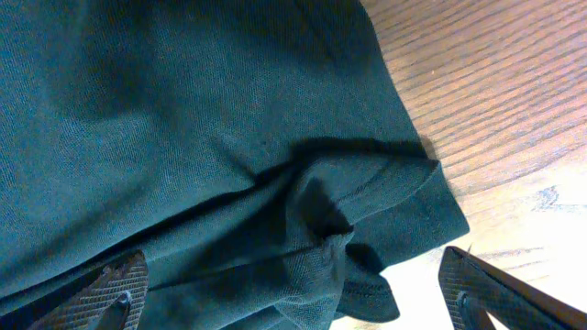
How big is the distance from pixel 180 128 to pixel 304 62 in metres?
0.062

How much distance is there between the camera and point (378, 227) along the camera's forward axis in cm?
17.2

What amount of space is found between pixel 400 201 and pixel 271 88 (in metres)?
0.089

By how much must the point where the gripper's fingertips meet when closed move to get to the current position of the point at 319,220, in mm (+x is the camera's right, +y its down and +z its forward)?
(15, -6, 57)

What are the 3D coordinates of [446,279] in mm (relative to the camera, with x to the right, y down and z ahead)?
(48, 35, 90)

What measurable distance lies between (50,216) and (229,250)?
0.092m

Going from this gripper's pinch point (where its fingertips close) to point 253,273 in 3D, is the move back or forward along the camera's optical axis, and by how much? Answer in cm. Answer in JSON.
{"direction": "forward", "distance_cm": 4.3}

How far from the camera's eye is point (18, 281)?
16.0 centimetres

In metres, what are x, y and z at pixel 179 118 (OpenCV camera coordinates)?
(-0.049, -0.020, 0.130)

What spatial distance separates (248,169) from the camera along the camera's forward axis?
14.6 centimetres

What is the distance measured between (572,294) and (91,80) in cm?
33.8

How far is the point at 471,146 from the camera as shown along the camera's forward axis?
15.8 centimetres

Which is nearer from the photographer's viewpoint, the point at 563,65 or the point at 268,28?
the point at 268,28

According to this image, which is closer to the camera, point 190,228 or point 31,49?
point 31,49

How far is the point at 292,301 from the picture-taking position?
0.429ft

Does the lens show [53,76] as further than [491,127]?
No

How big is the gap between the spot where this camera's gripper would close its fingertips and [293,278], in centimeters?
3.5

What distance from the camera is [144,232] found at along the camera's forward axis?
158 mm

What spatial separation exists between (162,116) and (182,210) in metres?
0.049

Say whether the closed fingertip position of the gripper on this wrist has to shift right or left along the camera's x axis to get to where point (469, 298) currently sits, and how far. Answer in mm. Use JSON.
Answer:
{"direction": "right", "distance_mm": 48}

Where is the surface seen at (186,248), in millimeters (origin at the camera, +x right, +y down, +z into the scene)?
(-56, 46, 159)

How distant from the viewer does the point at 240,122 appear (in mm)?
136

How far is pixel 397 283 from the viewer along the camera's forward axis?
20.0cm

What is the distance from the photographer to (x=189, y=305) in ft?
0.516

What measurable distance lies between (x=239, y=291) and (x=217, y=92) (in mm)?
93
